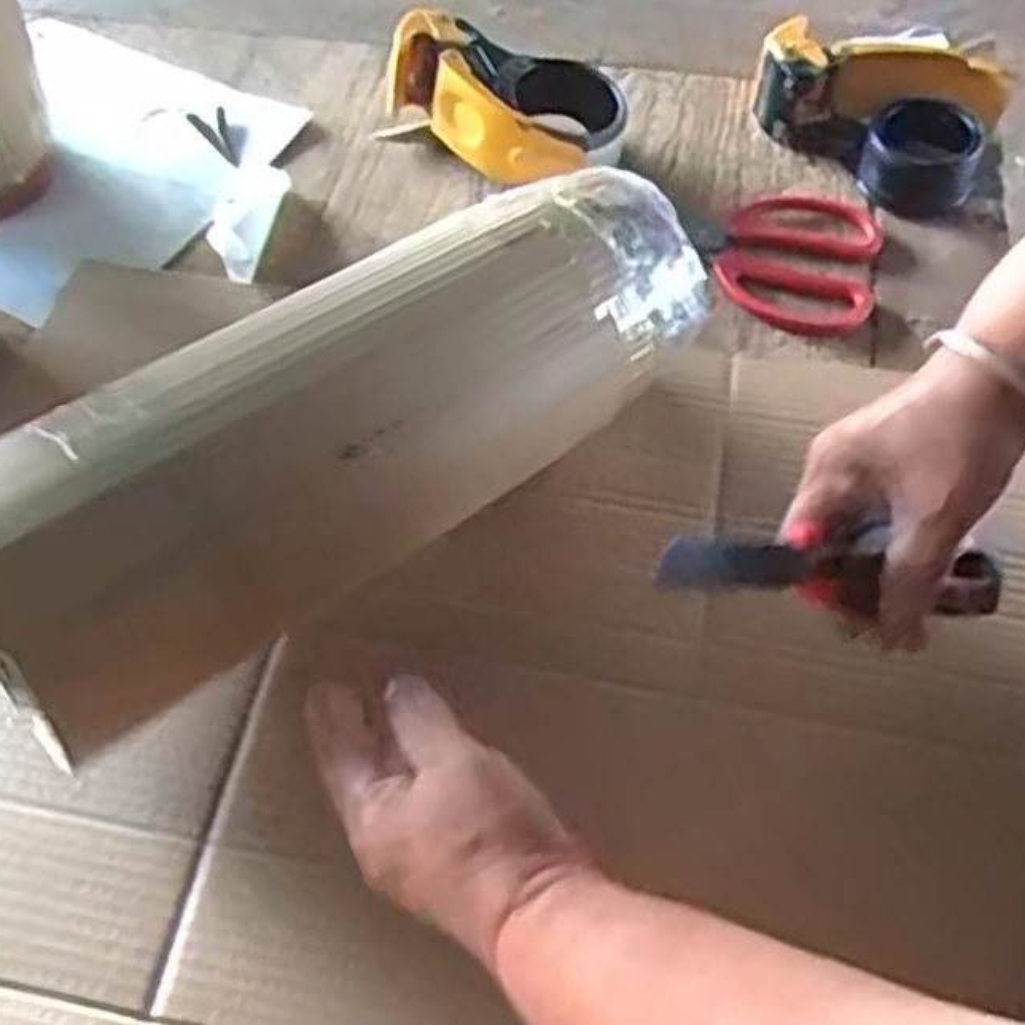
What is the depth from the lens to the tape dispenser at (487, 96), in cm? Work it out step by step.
Opposite edges: (388, 67), (622, 152)
Actual size across the view ~ 17.1 cm
Size in pixels = sqrt((622 - 388)**2 + (152 - 67)**2) = 249 px
Focal length ~ 1150 px
Depth = focal length * actual size / size in pixels = 1150 * 17.1 / 249 = 79.0 cm
